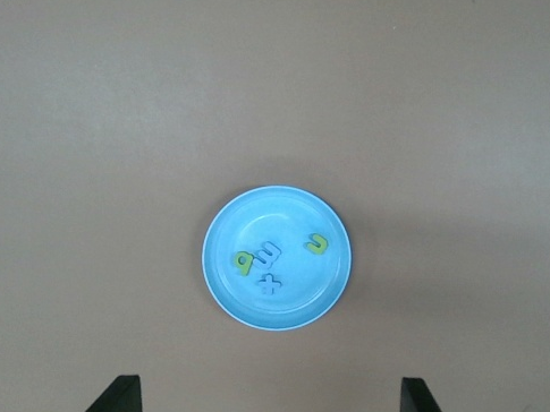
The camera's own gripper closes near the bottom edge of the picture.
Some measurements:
Q: how far ahead of the gripper tips is the blue plate at (276, 255) along its axis
A: 44.9 cm
